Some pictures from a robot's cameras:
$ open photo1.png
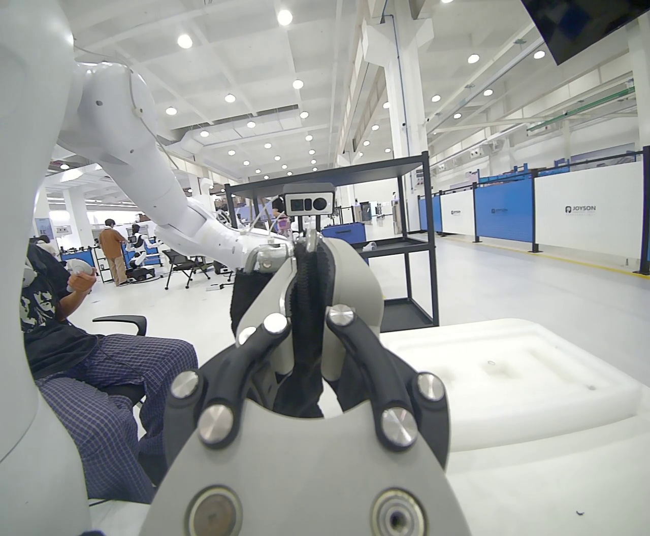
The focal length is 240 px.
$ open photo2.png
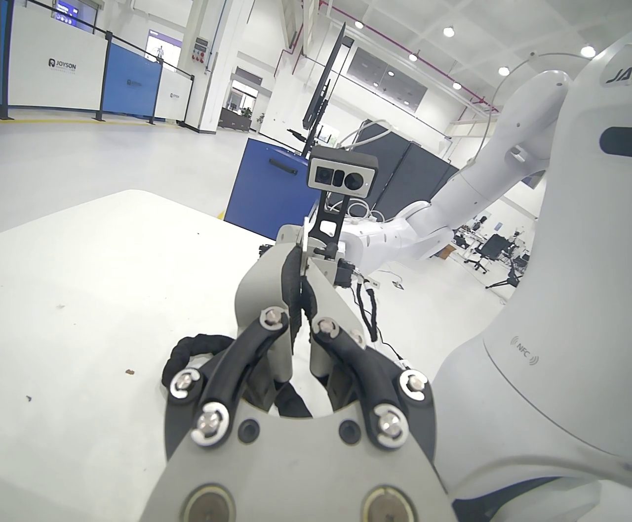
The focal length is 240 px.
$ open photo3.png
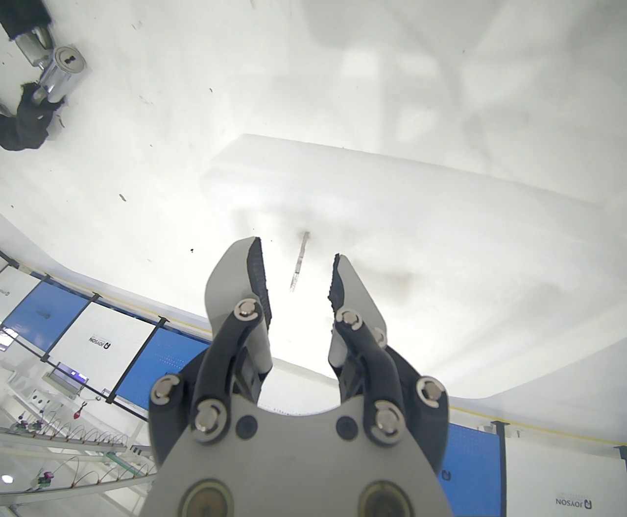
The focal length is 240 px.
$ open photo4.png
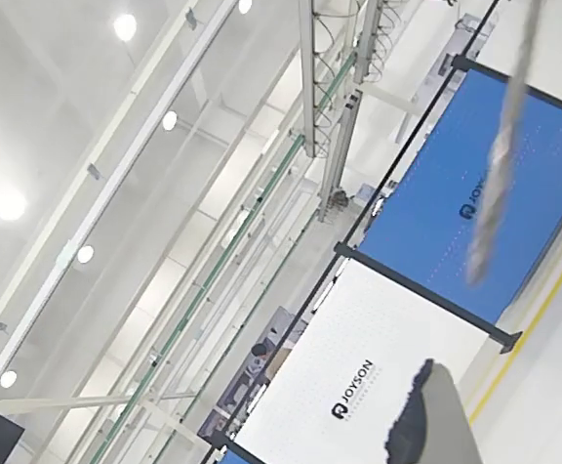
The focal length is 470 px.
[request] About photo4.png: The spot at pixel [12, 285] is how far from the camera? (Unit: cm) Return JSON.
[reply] {"result_cm": 367.7}
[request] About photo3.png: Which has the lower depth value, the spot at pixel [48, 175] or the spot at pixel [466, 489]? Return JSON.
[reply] {"result": "spot at pixel [48, 175]"}
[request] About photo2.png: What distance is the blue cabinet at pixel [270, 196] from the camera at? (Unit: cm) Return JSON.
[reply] {"result_cm": 113.0}
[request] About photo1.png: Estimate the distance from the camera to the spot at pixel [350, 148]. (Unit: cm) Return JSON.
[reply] {"result_cm": 587.9}
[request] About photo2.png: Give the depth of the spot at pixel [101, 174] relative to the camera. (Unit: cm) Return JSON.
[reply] {"result_cm": 195.5}
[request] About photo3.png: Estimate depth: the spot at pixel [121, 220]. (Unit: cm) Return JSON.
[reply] {"result_cm": 28.2}
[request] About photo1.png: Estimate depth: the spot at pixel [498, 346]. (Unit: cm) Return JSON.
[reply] {"result_cm": 41.5}
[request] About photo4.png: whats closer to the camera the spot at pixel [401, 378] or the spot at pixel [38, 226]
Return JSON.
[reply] {"result": "spot at pixel [401, 378]"}
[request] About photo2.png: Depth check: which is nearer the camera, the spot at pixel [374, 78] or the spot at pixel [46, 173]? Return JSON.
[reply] {"result": "spot at pixel [46, 173]"}
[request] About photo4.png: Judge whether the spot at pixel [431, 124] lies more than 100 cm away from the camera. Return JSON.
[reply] {"result": true}
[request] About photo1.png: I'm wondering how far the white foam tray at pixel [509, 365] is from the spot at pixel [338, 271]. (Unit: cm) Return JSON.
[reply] {"result_cm": 43.4}
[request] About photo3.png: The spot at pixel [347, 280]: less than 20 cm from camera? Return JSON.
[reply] {"result": true}
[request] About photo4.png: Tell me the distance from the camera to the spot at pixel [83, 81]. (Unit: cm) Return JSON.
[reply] {"result_cm": 402.0}
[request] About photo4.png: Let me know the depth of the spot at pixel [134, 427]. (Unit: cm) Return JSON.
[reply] {"result_cm": 512.6}
